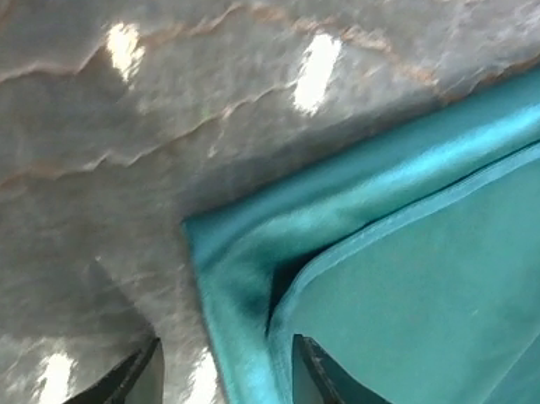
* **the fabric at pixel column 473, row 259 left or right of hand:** right
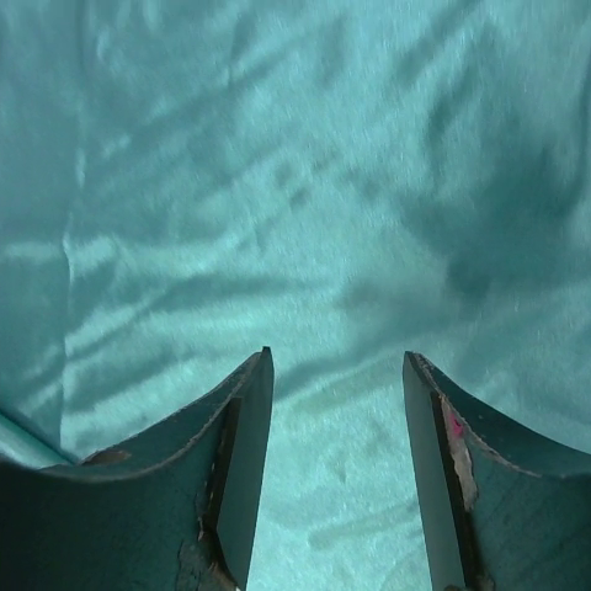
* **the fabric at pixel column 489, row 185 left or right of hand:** right
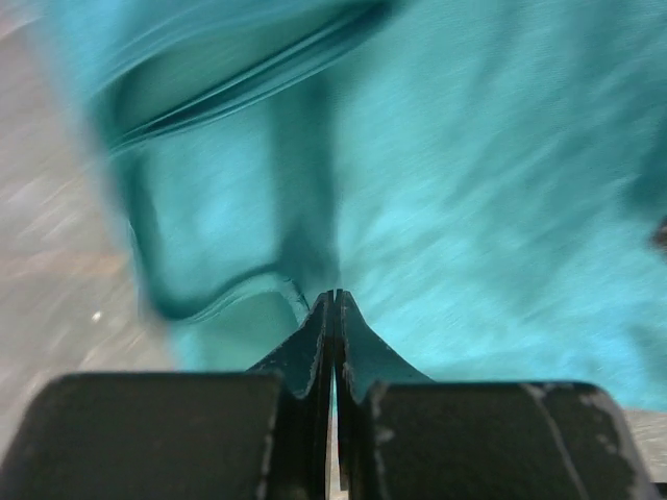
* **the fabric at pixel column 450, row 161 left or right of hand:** right
